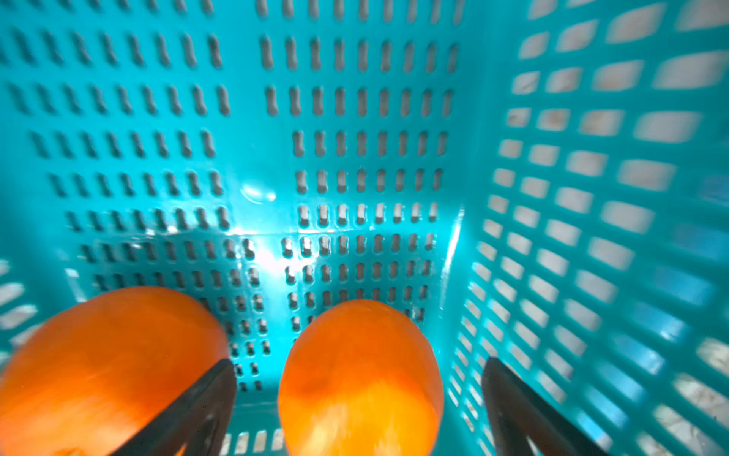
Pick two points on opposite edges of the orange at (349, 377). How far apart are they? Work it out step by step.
Actual span ≈ 6.9 cm
Edges: (282, 377), (440, 377)
Apparent span = 440 - 282 = 158 px
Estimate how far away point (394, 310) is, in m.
0.125
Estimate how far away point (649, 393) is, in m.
0.070
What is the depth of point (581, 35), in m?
0.075
